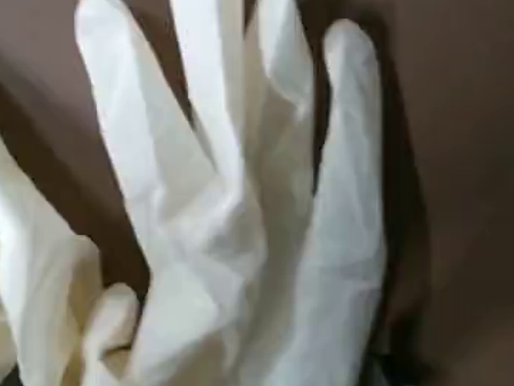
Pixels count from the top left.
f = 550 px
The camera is 14.2 centimeters above the tabletop.
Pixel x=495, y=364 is 0.0 centimeters above the tabletop.
